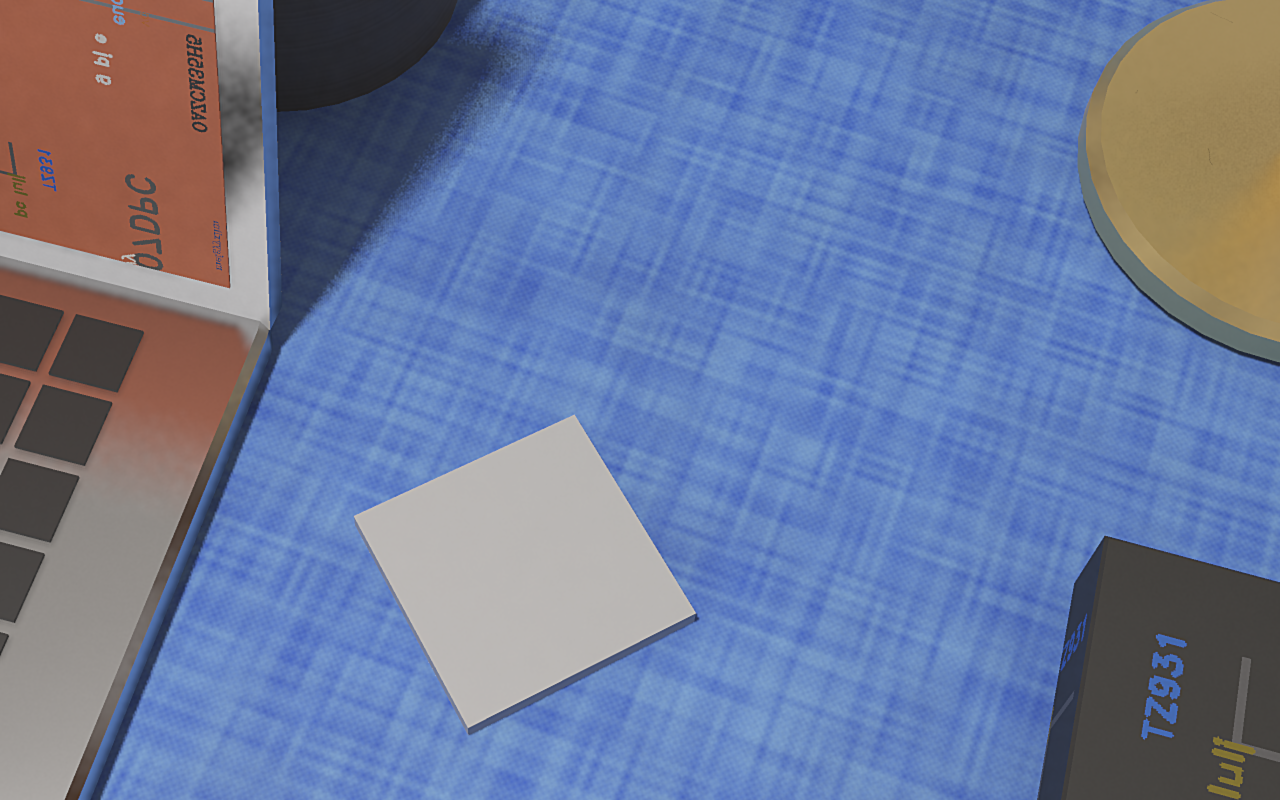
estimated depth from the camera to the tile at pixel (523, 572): 42.4 centimeters
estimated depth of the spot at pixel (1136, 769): 38.8 centimeters
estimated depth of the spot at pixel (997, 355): 46.5 centimeters
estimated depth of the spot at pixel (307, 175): 47.7 centimeters
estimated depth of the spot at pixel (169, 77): 39.4 centimeters
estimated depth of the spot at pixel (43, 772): 38.9 centimeters
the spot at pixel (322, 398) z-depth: 44.7 centimeters
